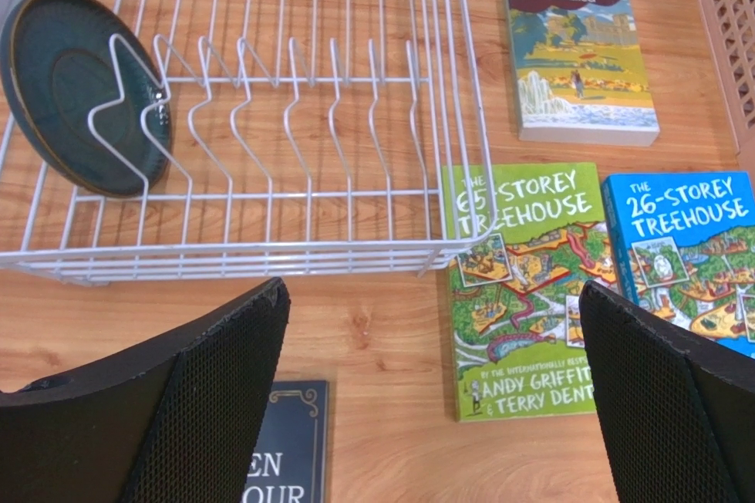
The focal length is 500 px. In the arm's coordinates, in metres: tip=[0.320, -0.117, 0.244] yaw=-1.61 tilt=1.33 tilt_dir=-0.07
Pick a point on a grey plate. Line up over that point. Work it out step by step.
Grey plate: at (69, 86)
Going straight down, the gripper lands at: (395, 398)
Offset right in the picture ≈ -0.230 m
Offset up in the picture ≈ 0.180 m
Picture right, in the arm's axes = (cos(yaw), sin(yaw)) = (cos(-1.61), sin(-1.61)) = (-0.039, -0.999)
Picture up, in the arm's axes = (-sin(yaw), cos(yaw)) = (0.999, -0.039)
Move = offset right × picture right + offset up × picture up = -0.230 × (-0.039, -0.999) + 0.180 × (0.999, -0.039) = (0.189, 0.223) m
Goal = tip + move = (0.320, -0.117) + (0.189, 0.223) = (0.509, 0.106) m
Distance to move = √(0.189² + 0.223²) = 0.292 m
Lined up before moving (within 0.02 m)? 0.292 ≥ 0.02, so no
